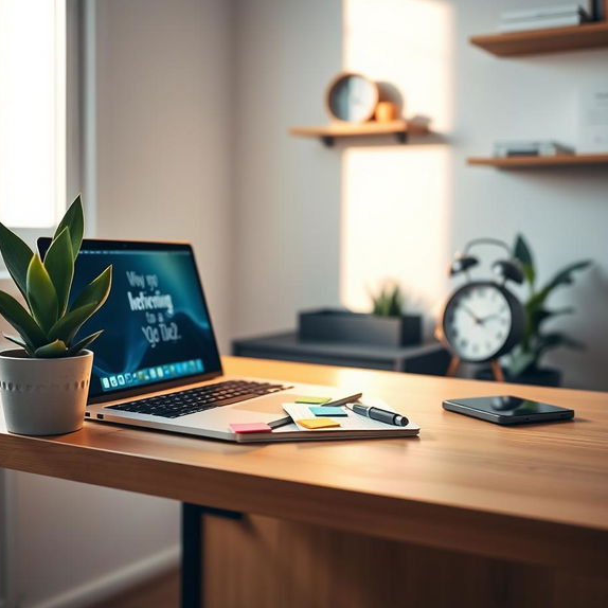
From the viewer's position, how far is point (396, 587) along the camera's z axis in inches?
60.0

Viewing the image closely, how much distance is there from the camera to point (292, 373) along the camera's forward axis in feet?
5.61

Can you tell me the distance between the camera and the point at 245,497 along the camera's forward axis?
98cm

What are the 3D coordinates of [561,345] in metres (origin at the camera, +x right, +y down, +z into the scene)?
(0.80, 0.13, 2.66)

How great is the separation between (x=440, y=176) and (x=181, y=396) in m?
1.75

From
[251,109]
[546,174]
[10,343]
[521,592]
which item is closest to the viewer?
[521,592]

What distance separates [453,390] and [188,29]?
6.16 ft

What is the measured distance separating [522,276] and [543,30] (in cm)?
73

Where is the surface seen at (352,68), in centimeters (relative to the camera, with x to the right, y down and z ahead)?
(17, -83, 301)

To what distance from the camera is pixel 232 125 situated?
3.22m

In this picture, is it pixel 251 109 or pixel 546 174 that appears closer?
pixel 546 174

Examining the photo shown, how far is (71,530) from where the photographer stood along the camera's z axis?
8.12 feet

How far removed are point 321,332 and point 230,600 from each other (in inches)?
47.5

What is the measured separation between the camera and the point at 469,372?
2.79 metres

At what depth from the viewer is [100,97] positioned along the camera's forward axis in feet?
8.23

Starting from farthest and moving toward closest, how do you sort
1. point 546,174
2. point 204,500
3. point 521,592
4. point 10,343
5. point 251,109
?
1. point 251,109
2. point 546,174
3. point 10,343
4. point 521,592
5. point 204,500

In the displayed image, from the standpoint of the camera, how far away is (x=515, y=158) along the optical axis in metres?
2.56

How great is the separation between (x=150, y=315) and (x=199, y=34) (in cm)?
180

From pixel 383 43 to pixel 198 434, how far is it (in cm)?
214

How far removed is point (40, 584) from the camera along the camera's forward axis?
93.7 inches

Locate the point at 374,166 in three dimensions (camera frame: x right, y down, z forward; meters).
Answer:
(0.25, -0.48, 2.99)

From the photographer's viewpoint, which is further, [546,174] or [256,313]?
[256,313]

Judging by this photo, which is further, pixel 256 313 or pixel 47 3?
pixel 256 313
